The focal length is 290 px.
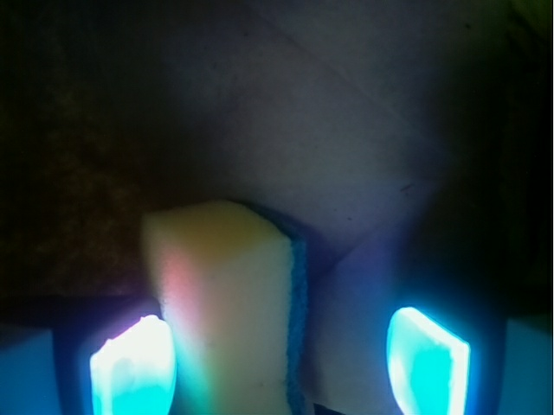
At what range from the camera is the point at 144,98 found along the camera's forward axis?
0.07 metres
